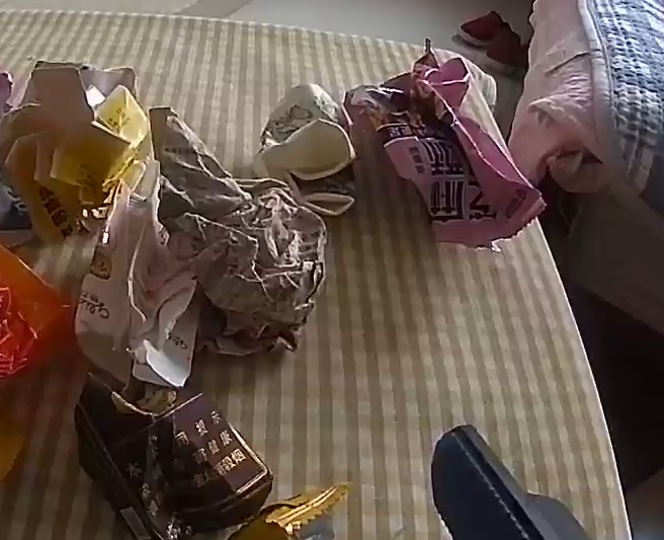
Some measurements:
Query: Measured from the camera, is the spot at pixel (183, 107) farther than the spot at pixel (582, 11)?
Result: No.
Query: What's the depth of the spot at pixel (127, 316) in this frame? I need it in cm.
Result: I'd estimate 19.4 cm.
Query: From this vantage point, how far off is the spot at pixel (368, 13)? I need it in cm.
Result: Estimated at 161.7 cm.
